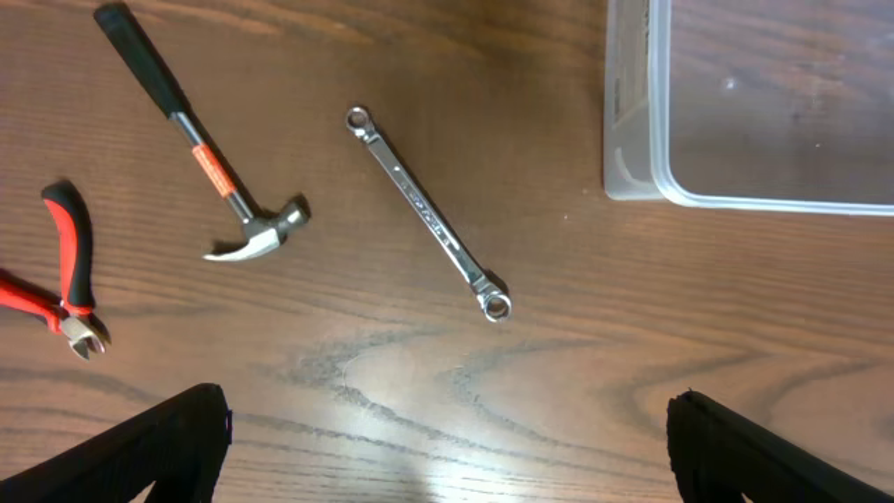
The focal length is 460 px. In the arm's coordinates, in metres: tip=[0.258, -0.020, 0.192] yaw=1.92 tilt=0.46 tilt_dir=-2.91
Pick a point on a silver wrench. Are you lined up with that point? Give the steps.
Silver wrench: at (492, 298)
Going straight down, the gripper lands at: (430, 305)
Gap right in the image: about 0.040 m
Gap up in the image: about 0.006 m
Image right, in the arm's axes = (cos(yaw), sin(yaw)) = (cos(1.92), sin(1.92)) = (-0.342, 0.940)
Image up, in the arm's axes = (-sin(yaw), cos(yaw)) = (-0.940, -0.342)
Move = gap right * image right + gap up * image up = 0.040 * (-0.342, 0.940) + 0.006 * (-0.940, -0.342) = (-0.019, 0.036) m
New position = tip + move = (0.258, -0.020) + (-0.019, 0.036) = (0.239, 0.016) m
Length of the move = sqrt((-0.019)^2 + 0.036^2) = 0.041 m
Lined up (within 0.02 m)? 0.041 >= 0.02, so no
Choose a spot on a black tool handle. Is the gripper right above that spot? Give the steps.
Black tool handle: at (63, 200)
Going straight down, the gripper lands at: (430, 305)
Gap right in the image: about -0.232 m
Gap up in the image: about 0.065 m
Image right, in the arm's axes = (cos(yaw), sin(yaw)) = (cos(1.92), sin(1.92)) = (-0.342, 0.940)
Image up, in the arm's axes = (-sin(yaw), cos(yaw)) = (-0.940, -0.342)
Move = gap right * image right + gap up * image up = -0.232 * (-0.342, 0.940) + 0.065 * (-0.940, -0.342) = (0.018, -0.240) m
New position = tip + move = (0.258, -0.020) + (0.018, -0.240) = (0.276, -0.260) m
Length of the move = sqrt(0.018^2 + (-0.240)^2) = 0.241 m
Lined up (within 0.02 m)? 0.241 >= 0.02, so no
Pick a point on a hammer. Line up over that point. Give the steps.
Hammer: at (266, 231)
Going straight down, the gripper lands at: (430, 305)
Gap right in the image: about -0.104 m
Gap up in the image: about 0.047 m
Image right, in the arm's axes = (cos(yaw), sin(yaw)) = (cos(1.92), sin(1.92)) = (-0.342, 0.940)
Image up, in the arm's axes = (-sin(yaw), cos(yaw)) = (-0.940, -0.342)
Move = gap right * image right + gap up * image up = -0.104 * (-0.342, 0.940) + 0.047 * (-0.940, -0.342) = (-0.009, -0.114) m
New position = tip + move = (0.258, -0.020) + (-0.009, -0.114) = (0.249, -0.134) m
Length of the move = sqrt((-0.009)^2 + (-0.114)^2) = 0.114 m
Lined up already (within 0.02 m)? 0.114 >= 0.02, so no
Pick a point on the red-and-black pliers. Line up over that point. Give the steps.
Red-and-black pliers: at (66, 313)
Going straight down, the gripper lands at: (430, 305)
Gap right in the image: about -0.231 m
Gap up in the image: about -0.006 m
Image right, in the arm's axes = (cos(yaw), sin(yaw)) = (cos(1.92), sin(1.92)) = (-0.342, 0.940)
Image up, in the arm's axes = (-sin(yaw), cos(yaw)) = (-0.940, -0.342)
Move = gap right * image right + gap up * image up = -0.231 * (-0.342, 0.940) + (-0.006) * (-0.940, -0.342) = (0.085, -0.215) m
New position = tip + move = (0.258, -0.020) + (0.085, -0.215) = (0.343, -0.235) m
Length of the move = sqrt(0.085^2 + (-0.215)^2) = 0.231 m
Lined up already (within 0.02 m)? 0.231 >= 0.02, so no
